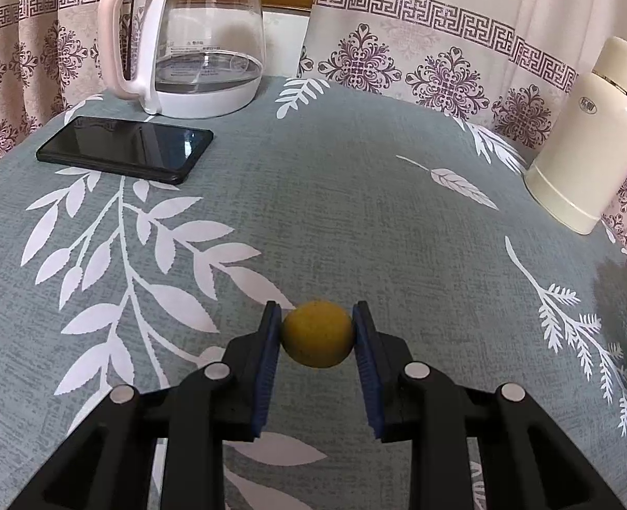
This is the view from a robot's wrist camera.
Say how far the surface at column 459, row 202 is from the grey leaf-print tablecloth near column 344, row 214. Roughly is fine.
=> 12 cm
Say how far the small yellow-green fruit near column 316, row 333 is from the surface at column 505, row 316. Roughly is fine.
=> 15 cm
Say how far the surface at column 508, row 228 is from the black phone near column 126, row 149. Roughly is fine.
=> 34 cm
